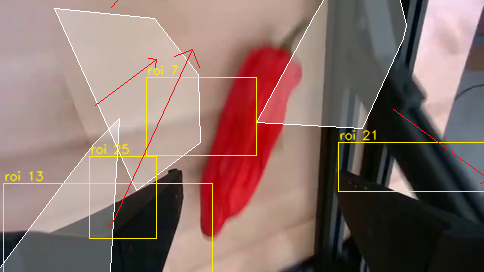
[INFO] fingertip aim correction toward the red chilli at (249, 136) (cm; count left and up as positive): (0.5, 0.6)
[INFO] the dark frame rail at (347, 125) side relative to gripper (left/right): right
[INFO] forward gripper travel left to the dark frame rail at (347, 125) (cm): 8.8
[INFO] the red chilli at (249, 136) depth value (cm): 14.4
